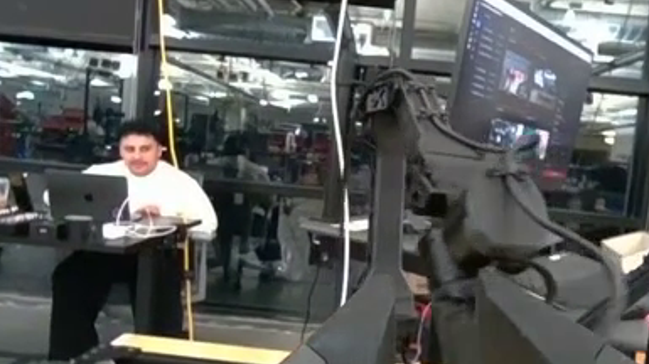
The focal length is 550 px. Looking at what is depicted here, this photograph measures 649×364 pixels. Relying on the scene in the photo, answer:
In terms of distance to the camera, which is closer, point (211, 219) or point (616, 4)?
point (211, 219)

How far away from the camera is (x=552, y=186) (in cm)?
138.4

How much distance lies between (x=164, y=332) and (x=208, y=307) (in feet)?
3.650

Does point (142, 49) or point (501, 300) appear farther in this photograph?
point (142, 49)

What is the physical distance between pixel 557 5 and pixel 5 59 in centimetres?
336.4

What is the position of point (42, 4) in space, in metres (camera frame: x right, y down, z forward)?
(-1.583, -1.006, 3.296)

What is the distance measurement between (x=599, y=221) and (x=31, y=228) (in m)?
2.963

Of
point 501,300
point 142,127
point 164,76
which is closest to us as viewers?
point 501,300

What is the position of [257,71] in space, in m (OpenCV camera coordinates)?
(-0.400, -0.672, 3.422)

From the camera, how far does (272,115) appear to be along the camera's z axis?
3421 mm

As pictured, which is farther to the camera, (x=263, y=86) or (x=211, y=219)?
(x=263, y=86)

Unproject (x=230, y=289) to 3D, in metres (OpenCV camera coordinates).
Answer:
(-0.581, 0.673, 3.478)

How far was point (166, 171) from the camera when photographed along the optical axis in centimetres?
262.7

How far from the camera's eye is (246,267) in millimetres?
3463

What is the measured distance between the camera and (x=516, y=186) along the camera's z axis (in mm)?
407

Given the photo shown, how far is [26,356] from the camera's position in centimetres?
273.2

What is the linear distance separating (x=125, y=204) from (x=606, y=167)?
2.683 m

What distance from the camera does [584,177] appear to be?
3.213m

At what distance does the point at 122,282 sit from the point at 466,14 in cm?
206.4

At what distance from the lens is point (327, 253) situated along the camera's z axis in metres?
1.218

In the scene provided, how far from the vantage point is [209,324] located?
128.53 inches

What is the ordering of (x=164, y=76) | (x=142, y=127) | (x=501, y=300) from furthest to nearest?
(x=164, y=76), (x=142, y=127), (x=501, y=300)

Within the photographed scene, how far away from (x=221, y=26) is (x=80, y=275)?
167.9 centimetres
